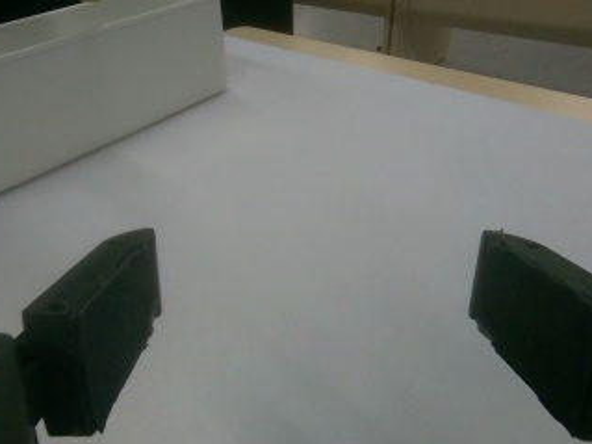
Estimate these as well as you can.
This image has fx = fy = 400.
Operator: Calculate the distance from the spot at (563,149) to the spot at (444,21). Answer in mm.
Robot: 1552 millimeters
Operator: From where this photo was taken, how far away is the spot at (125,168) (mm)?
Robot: 323 millimeters
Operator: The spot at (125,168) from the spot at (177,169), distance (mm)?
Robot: 45 millimeters
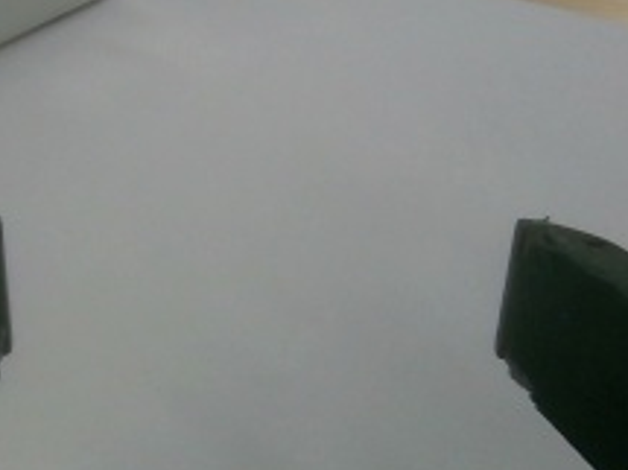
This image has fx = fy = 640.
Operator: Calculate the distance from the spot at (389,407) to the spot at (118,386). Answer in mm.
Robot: 84 millimeters
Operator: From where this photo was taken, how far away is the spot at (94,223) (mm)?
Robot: 248 millimeters
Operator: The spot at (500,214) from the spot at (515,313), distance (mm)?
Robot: 167 millimeters
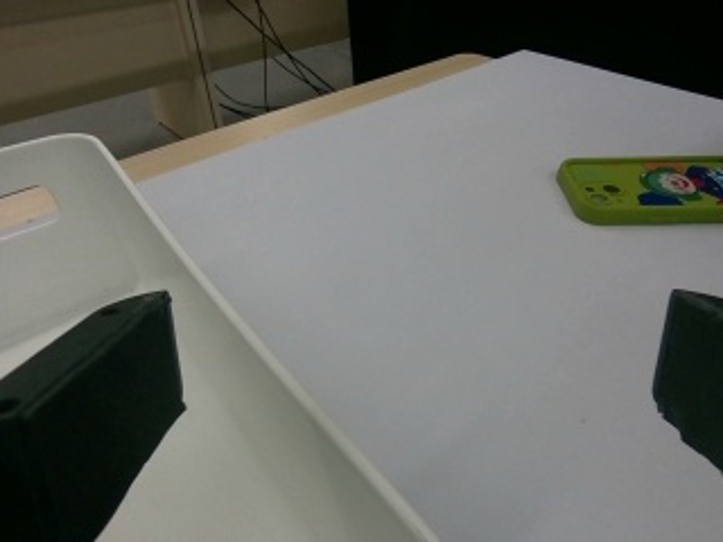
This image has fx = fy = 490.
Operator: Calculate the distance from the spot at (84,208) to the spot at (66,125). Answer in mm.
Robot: 2320 millimeters
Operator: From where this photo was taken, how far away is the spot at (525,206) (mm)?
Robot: 354 millimeters
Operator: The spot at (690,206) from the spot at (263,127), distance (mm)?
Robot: 399 millimeters
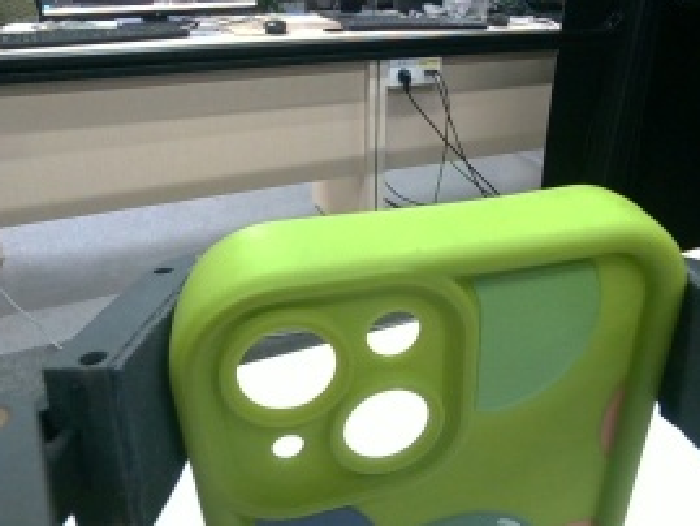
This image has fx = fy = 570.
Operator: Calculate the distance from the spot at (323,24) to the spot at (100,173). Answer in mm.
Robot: 762 millimeters
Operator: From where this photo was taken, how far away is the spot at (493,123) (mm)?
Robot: 1834 millimeters
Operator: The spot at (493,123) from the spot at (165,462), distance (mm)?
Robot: 1889 millimeters
